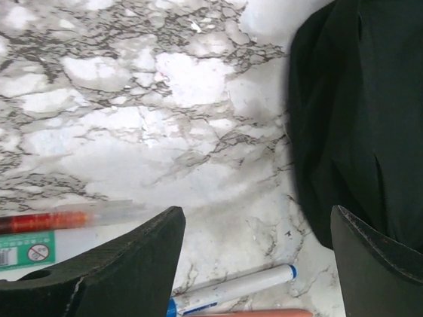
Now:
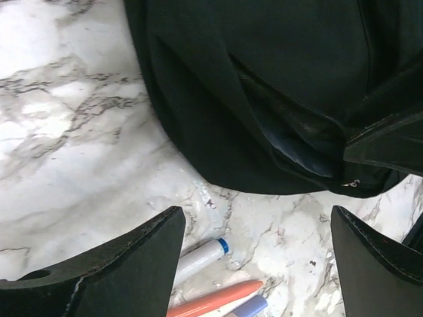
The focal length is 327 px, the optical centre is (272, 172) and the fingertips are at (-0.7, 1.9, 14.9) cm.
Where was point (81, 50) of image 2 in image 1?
[234, 97]
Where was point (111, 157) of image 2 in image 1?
[231, 178]
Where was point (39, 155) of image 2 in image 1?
[190, 165]
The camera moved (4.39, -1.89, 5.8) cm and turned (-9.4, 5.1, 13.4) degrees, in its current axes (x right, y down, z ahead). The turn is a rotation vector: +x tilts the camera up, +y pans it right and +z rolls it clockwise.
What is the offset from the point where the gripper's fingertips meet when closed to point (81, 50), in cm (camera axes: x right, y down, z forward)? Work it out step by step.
In image 1: (234, 97)
Lens distortion: small
Without the rotation = (234, 97) rotated by (9.4, -5.1, -13.4) degrees = (177, 52)
Parallax in x = 177 - 81 = 96 px
Pixels from centre = 177 - 272 = -95 px
Depth = (focal length · move right - pixels from centre · move ahead) / parallax = (327 · 4.39 - (-95) · 5.8) / 96 = (1435.53 - (-551)) / 96 = 1986.53 / 96 = 20.7 cm
Right of the camera ≈ -12.3 cm
Down from the camera ≈ -7.9 cm
Offset = (right, down, depth) - fingertips = (-12.3, -7.9, 20.7) - (-0.7, 1.9, 14.9) = (-11.6, -9.8, 5.8) cm
Would closing now pinch that exact spot? no
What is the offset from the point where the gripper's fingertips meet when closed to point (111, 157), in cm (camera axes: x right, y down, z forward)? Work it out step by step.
In image 1: (231, 178)
Lens distortion: small
Without the rotation = (231, 178) rotated by (9.4, -5.1, -13.4) degrees = (197, 137)
Parallax in x = 197 - 111 = 86 px
Pixels from centre = 197 - 272 = -75 px
Depth = (focal length · move right - pixels from centre · move ahead) / parallax = (327 · 4.39 - (-75) · 5.8) / 86 = (1435.53 - (-435)) / 86 = 1870.53 / 86 = 21.8 cm
Right of the camera = (x - centre x) · depth / focal length = (111 - 272) · 21.8 / 327 = -10.7 cm
Down from the camera = (y - centre y) · depth / focal length = (157 - 172) · 21.8 / 327 = -1.0 cm
Offset = (right, down, depth) - fingertips = (-10.7, -1.0, 21.8) - (-0.7, 1.9, 14.9) = (-10.0, -2.9, 6.9) cm
Would closing now pinch that exact spot? no
